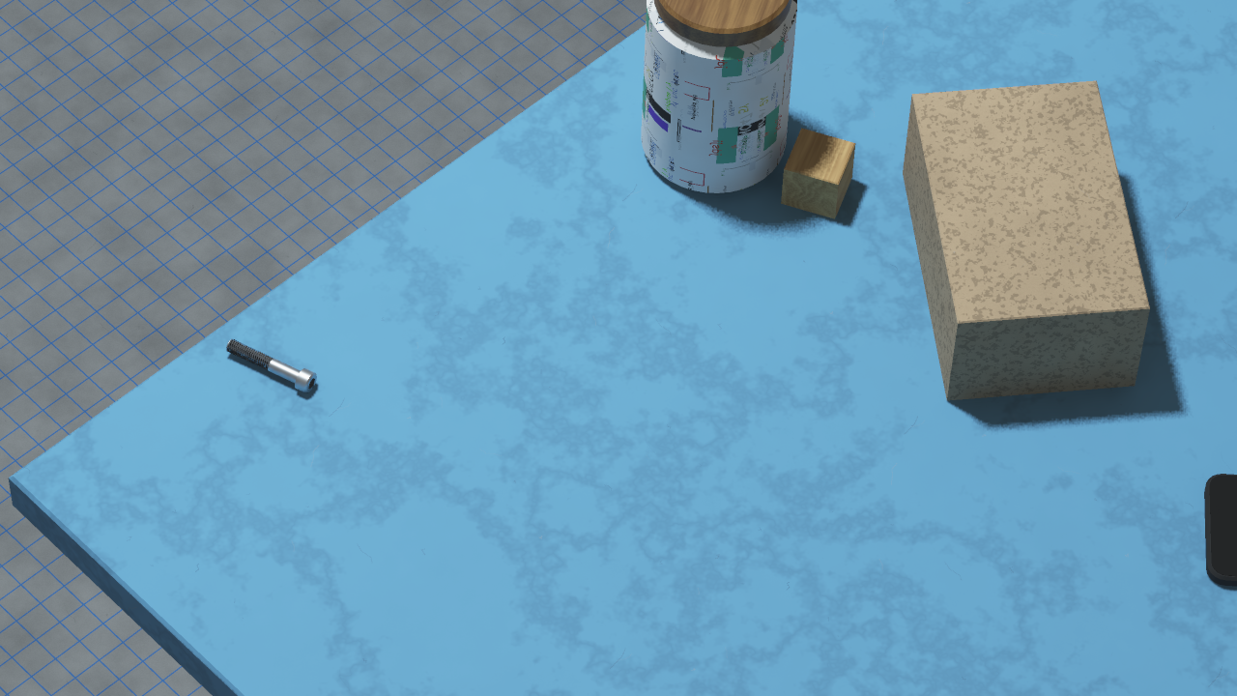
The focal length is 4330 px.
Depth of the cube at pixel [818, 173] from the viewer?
2.45 meters
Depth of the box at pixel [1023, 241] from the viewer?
2.37 meters
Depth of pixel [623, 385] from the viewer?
2.40 meters
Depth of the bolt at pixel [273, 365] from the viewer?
2.39 meters
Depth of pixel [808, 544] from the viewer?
2.34 meters
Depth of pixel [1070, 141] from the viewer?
2.42 meters
